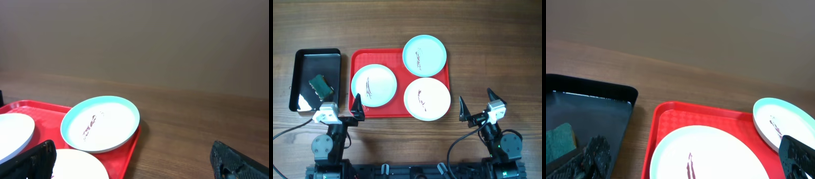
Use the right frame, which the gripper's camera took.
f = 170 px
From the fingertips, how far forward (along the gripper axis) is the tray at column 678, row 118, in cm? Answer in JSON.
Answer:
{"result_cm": 23}
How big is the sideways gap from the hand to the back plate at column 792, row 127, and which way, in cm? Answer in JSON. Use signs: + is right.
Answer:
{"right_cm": 25}
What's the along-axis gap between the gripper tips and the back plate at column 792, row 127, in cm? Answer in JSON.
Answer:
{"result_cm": 27}
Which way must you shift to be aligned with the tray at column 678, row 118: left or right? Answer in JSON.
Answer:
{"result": "left"}
